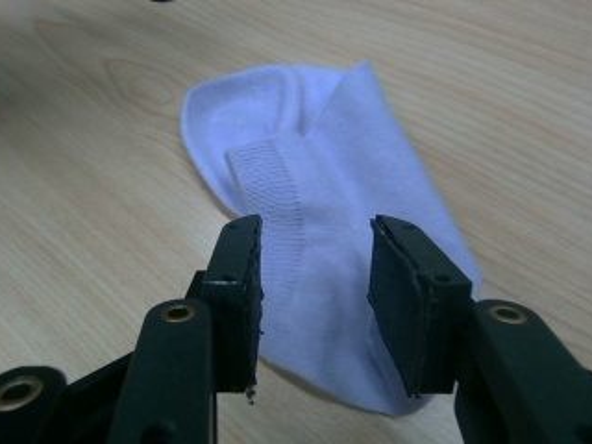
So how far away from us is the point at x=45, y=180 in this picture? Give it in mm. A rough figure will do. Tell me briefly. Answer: 158 mm, roughly.
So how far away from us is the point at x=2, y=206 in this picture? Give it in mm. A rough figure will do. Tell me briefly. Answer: 153 mm, roughly.
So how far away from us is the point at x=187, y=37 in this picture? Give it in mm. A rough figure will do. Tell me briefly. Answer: 195 mm, roughly.
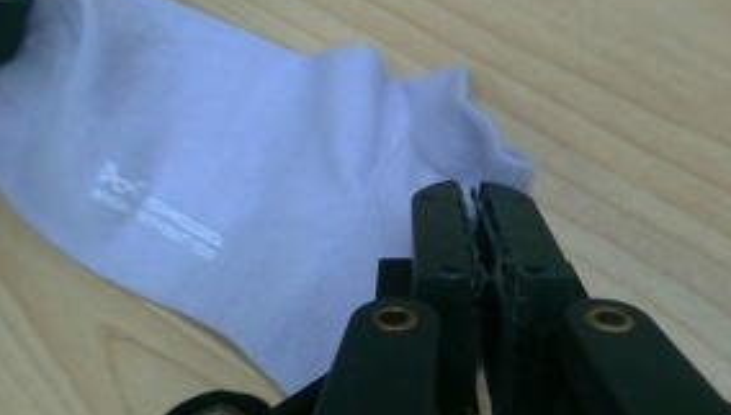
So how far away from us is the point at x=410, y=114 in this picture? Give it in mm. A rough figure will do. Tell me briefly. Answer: 144 mm, roughly.
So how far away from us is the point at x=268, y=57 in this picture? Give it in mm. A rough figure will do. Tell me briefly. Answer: 170 mm, roughly.
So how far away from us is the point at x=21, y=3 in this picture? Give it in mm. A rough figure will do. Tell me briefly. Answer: 169 mm, roughly.
